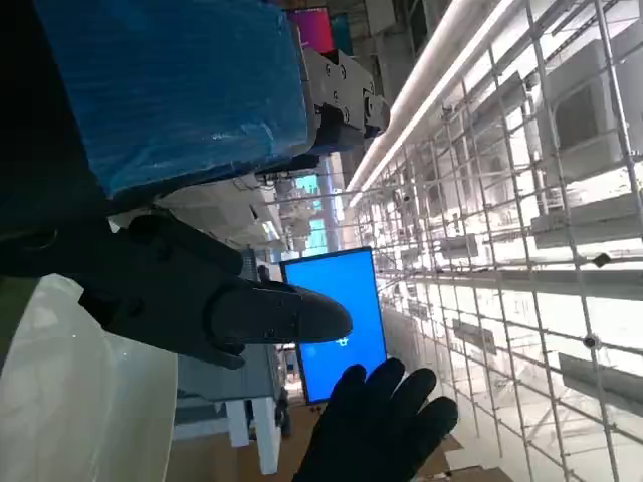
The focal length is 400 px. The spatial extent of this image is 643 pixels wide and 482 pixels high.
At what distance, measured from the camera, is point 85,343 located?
365 millimetres

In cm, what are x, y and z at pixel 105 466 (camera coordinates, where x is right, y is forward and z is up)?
(-19.9, 36.2, -20.7)

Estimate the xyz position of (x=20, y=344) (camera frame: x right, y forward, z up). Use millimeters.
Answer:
(-217, 283, -74)

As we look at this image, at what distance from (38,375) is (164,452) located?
0.457ft

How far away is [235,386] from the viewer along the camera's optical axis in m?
1.27

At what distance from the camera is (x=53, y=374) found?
12.45 inches

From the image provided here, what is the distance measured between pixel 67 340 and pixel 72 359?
0.02 metres

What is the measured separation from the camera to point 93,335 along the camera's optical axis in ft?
1.25

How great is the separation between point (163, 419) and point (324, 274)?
129.1cm

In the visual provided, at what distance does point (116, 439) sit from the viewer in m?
0.38

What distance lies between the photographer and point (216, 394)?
1.27 meters

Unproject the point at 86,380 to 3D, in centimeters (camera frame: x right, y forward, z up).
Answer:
(-21.7, 36.2, -12.7)

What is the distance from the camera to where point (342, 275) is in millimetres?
1677

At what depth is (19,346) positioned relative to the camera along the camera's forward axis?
28.2 centimetres

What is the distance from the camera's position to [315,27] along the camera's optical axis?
2021 mm
